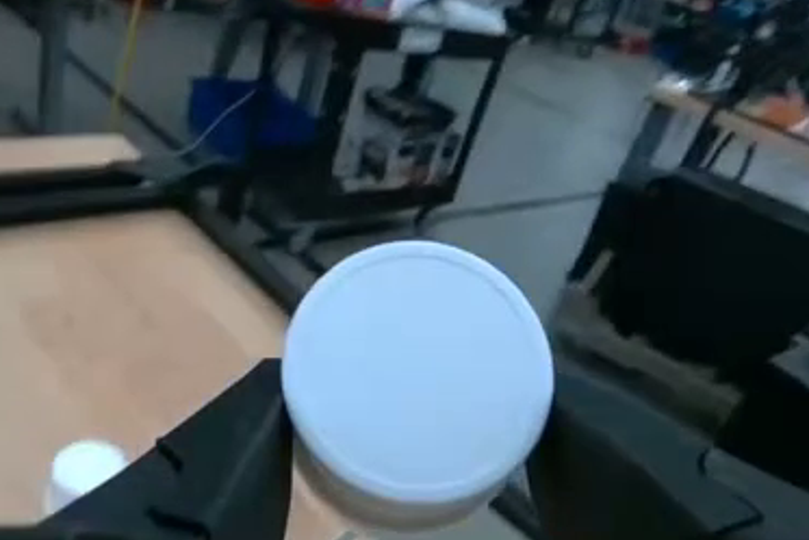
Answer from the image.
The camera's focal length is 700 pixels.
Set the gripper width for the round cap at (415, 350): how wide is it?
approx. 0.033 meters

